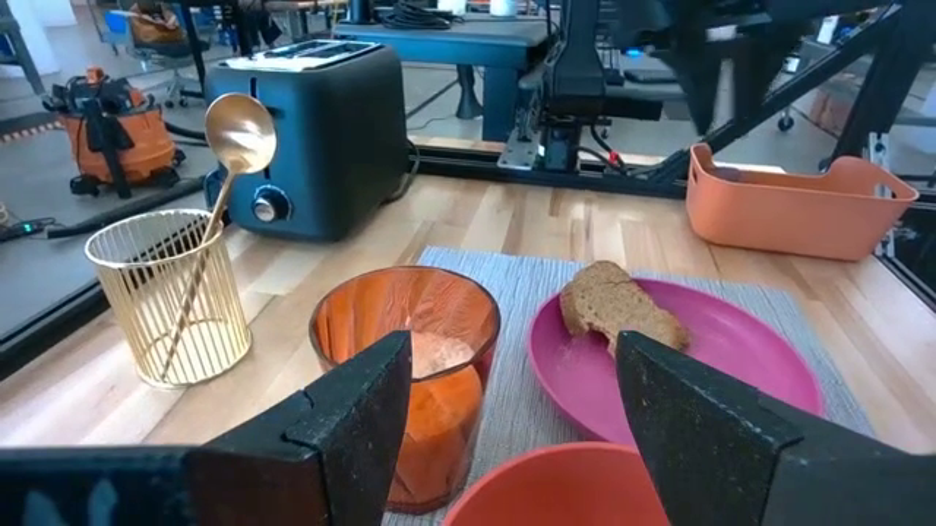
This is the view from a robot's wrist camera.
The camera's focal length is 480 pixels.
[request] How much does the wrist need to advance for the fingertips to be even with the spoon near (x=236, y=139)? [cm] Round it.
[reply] 23 centimeters
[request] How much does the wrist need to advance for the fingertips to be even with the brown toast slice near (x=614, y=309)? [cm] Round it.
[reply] 25 centimeters
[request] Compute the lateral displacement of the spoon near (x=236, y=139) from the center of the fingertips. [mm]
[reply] 168 millimeters to the left
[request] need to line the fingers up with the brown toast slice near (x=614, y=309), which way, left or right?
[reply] right
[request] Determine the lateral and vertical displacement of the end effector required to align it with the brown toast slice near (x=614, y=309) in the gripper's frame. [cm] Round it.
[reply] 10 centimeters to the right, 10 centimeters down
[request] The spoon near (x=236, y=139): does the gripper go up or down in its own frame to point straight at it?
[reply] up
